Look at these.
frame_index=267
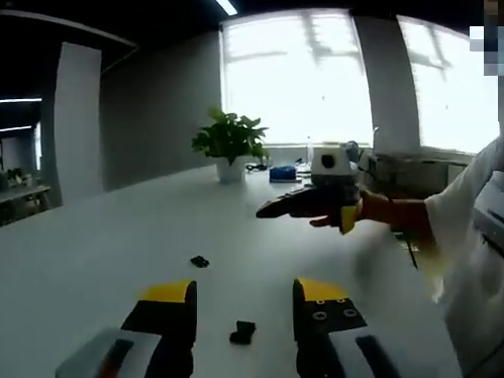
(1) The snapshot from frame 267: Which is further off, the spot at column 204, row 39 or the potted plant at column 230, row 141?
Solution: the spot at column 204, row 39
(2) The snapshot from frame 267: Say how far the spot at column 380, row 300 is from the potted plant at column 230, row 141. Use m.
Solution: 0.88 m
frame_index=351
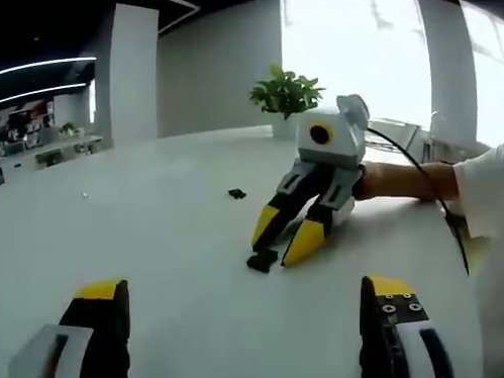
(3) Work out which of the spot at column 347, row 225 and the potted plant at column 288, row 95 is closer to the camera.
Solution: the spot at column 347, row 225
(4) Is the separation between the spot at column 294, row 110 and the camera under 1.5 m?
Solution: yes
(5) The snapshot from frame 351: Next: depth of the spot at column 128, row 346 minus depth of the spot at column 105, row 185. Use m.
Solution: -0.30 m
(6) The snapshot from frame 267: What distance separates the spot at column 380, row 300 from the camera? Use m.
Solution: 0.21 m
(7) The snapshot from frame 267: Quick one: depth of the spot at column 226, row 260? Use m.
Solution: 0.35 m
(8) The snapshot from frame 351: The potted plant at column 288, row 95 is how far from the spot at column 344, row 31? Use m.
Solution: 1.76 m
